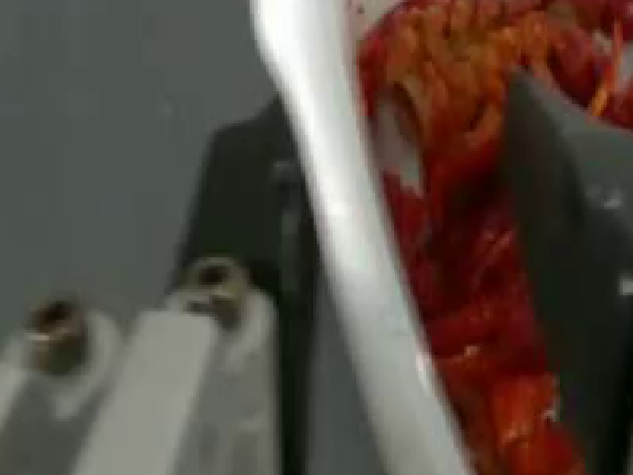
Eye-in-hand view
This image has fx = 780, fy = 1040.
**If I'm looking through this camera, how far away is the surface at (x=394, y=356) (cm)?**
8.4 cm

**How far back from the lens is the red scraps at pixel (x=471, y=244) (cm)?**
14.9 cm

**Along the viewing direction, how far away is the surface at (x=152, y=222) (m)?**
0.171 m

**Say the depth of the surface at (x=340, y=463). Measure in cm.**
16.8 cm

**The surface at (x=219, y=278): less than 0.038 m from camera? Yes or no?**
no

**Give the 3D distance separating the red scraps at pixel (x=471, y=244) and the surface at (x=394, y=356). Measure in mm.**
69 mm

